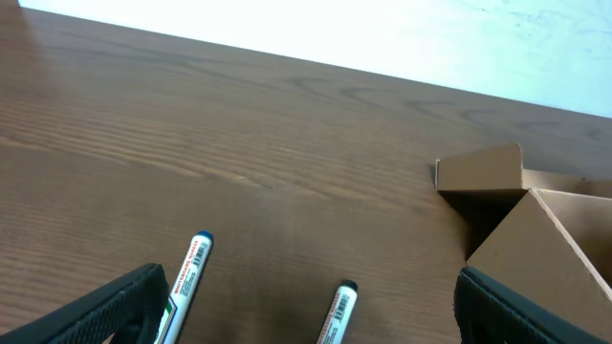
The approach-axis offset between the TCP and the marker near column 192, row 268 is 10 centimeters.
To grasp the marker near column 192, row 268, the jaws have to slide left.
